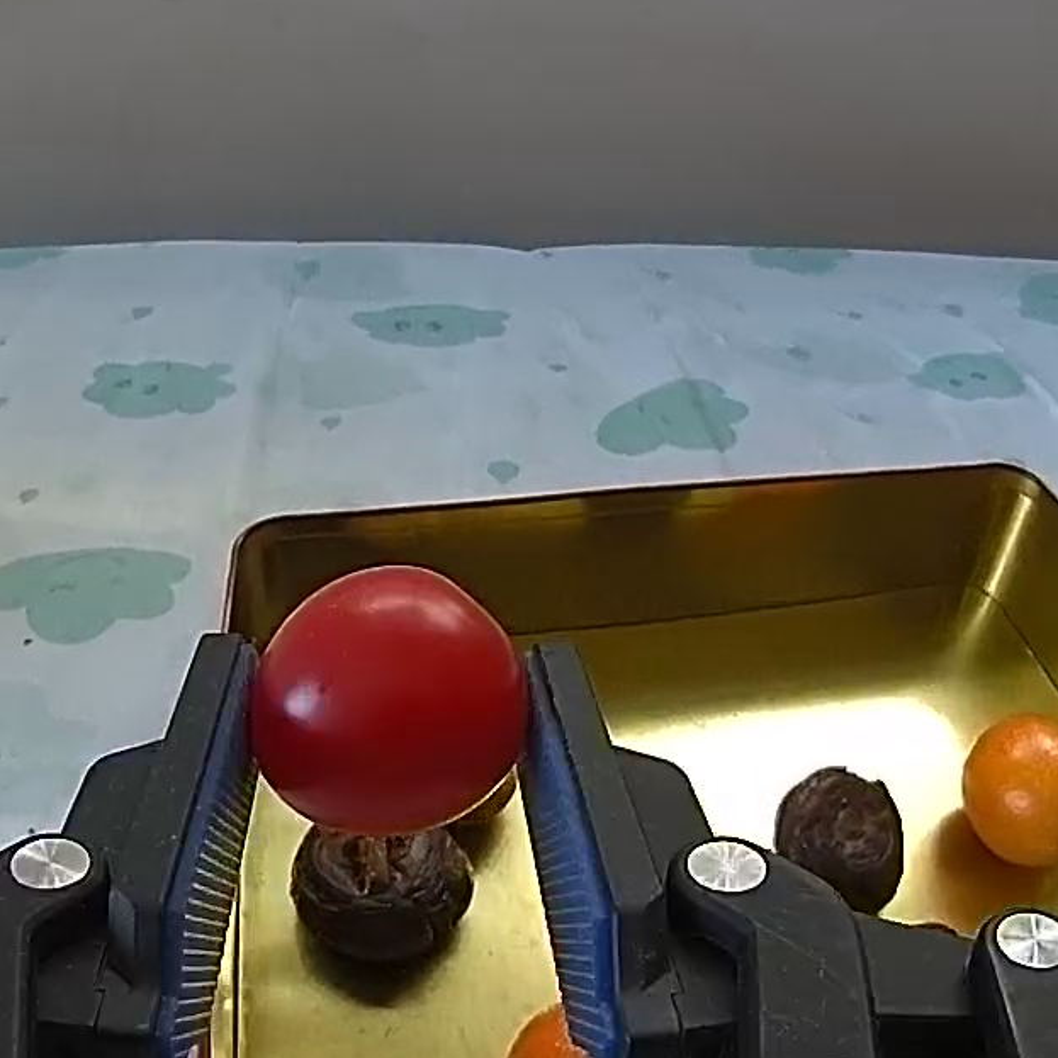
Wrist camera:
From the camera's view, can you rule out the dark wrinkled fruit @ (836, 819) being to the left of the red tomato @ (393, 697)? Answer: Yes
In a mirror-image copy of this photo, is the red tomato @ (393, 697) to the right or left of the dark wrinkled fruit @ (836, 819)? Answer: Right
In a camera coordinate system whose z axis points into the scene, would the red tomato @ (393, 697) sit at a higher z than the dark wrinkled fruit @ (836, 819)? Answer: No
